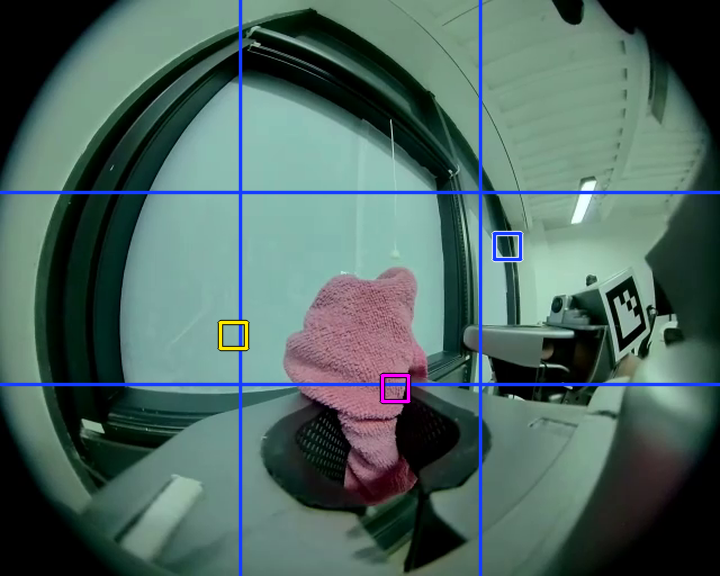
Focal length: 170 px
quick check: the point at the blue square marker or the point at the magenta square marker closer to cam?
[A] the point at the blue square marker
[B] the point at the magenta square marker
B
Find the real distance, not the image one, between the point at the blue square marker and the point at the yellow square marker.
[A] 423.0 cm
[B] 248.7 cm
B
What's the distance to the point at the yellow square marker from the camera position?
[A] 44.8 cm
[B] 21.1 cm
B
